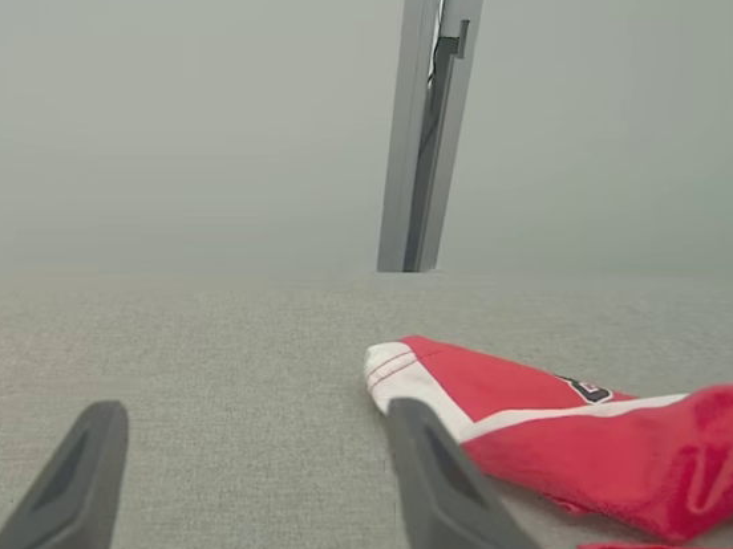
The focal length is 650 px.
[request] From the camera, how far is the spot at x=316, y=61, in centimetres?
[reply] 65.3 cm.
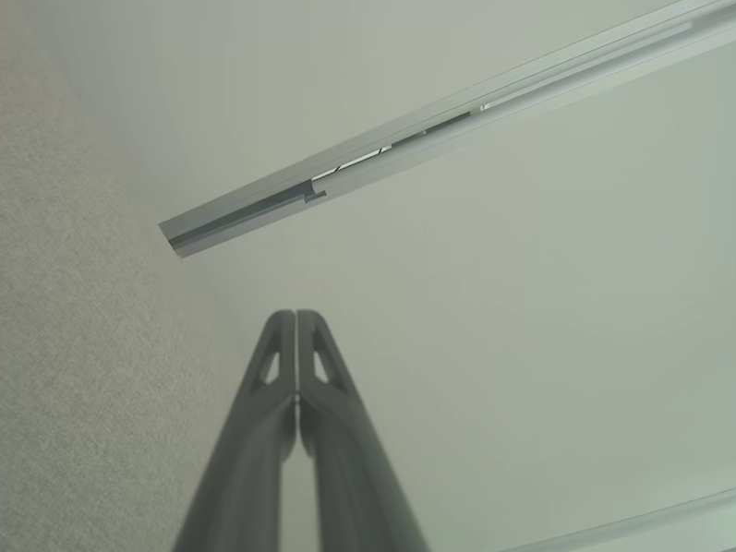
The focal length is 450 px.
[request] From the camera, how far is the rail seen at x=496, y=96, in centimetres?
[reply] 56.7 cm.
